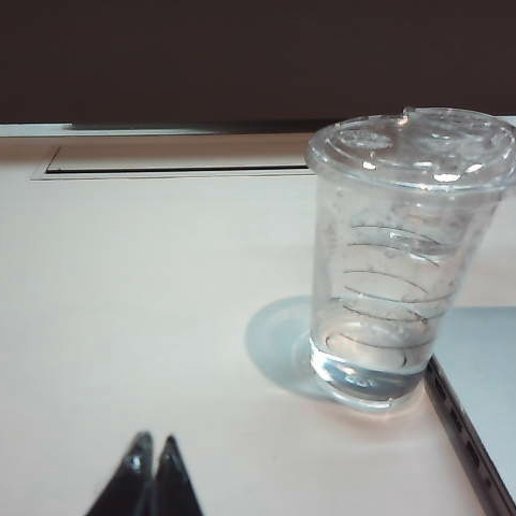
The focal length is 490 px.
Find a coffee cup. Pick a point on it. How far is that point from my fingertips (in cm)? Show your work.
Where the fingertips would meet: at (158, 454), depth ≈ 9.5 cm
Coffee cup: at (406, 248), depth ≈ 22.2 cm
Forward = object depth - fingertip depth = 22.2 - 9.5 = 12.7 cm
Right of the fingertips ≈ 10.1 cm
Down from the fingertips ≈ -4.3 cm
Distance = √(forward² + right² + down²) = √(12.7² + 10.1² + (-4.3)²) = 16.8 cm
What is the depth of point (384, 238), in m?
0.22
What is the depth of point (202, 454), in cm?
25.9
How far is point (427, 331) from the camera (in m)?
0.25
